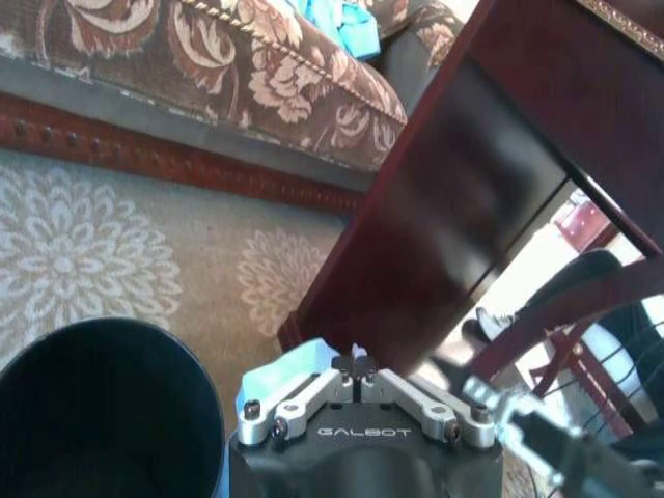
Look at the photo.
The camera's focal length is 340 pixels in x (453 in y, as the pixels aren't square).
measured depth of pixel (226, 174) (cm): 93
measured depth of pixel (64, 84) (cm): 63
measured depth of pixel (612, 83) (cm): 48
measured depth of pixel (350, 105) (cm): 96
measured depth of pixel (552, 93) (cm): 53
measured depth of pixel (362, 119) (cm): 101
